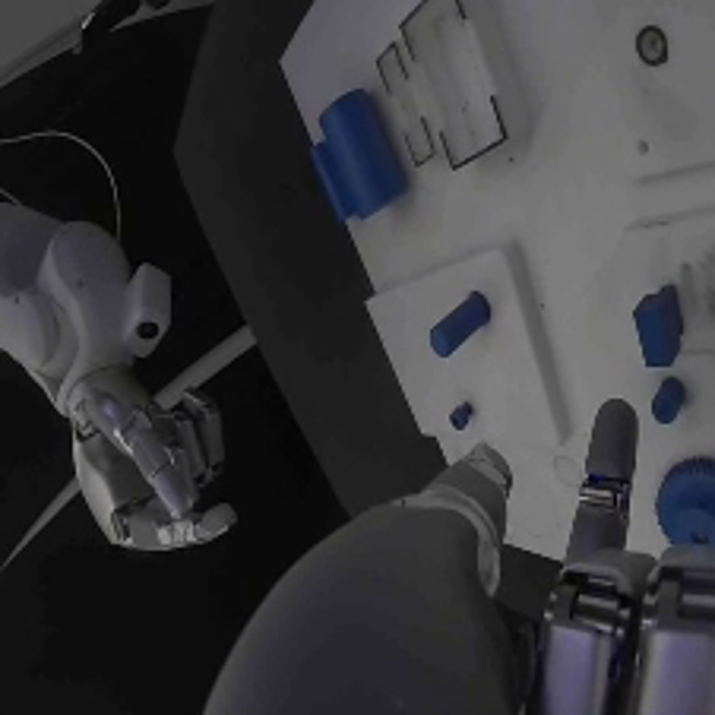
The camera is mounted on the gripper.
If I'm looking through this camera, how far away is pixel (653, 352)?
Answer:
14.2 centimeters
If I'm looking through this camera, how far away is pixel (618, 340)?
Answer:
18.6 centimeters
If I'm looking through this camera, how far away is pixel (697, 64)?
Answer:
11.1 centimeters
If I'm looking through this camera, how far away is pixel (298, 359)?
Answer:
53.5 centimeters
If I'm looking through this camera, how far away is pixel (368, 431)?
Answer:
47.0 centimeters
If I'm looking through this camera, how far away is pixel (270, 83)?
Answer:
36.6 centimeters
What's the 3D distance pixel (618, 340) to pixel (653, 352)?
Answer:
4.6 centimeters
